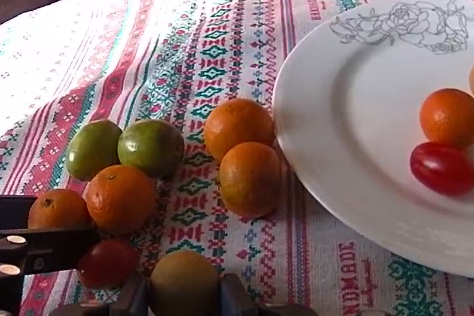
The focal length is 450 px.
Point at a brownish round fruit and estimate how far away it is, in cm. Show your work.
Pixel: (251, 167)
Opposite edges: (249, 142), (249, 218)
Size in pixels = 218 - 142 = 76 px
Real size: about 3.1 cm
Depth = focal length * real size / size in pixels = 450 * 3.1 / 76 = 18.4 cm
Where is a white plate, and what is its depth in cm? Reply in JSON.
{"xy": [351, 88], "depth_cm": 22.2}
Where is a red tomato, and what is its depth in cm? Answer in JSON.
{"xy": [441, 167], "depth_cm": 15.6}
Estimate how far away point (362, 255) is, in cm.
16.0
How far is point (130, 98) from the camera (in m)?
0.277
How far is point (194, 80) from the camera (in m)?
0.274
